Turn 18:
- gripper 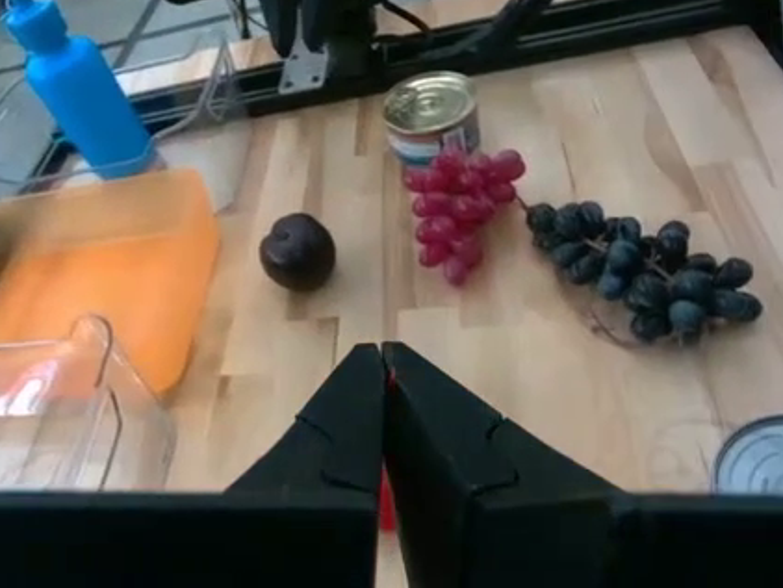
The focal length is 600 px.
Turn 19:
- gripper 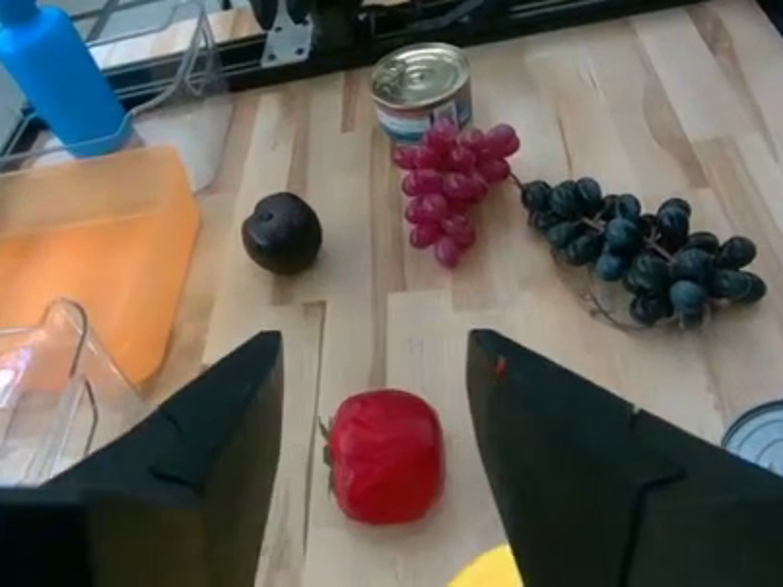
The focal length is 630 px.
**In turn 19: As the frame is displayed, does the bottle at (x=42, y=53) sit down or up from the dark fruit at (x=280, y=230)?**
up

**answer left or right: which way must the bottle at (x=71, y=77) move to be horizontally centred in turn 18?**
right

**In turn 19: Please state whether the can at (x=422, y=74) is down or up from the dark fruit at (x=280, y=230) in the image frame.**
up

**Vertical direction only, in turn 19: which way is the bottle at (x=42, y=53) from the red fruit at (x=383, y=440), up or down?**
up

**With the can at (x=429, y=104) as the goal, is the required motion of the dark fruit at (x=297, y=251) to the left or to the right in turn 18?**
right

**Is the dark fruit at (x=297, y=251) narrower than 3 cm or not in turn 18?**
No

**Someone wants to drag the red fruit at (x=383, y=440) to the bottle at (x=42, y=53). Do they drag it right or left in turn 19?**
left

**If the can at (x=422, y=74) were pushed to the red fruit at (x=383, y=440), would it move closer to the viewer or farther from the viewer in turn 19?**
closer

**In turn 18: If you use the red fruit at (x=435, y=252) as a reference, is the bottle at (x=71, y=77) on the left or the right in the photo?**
left

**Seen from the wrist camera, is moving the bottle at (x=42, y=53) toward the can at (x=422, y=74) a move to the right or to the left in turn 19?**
right

